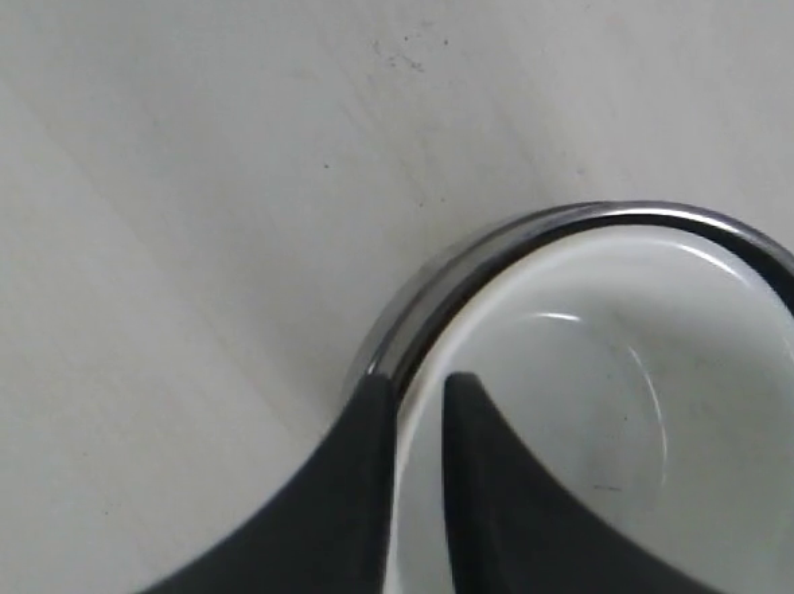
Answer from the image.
The gap from the gripper tips to the white bowl at pixel (641, 358) is around 112 mm.
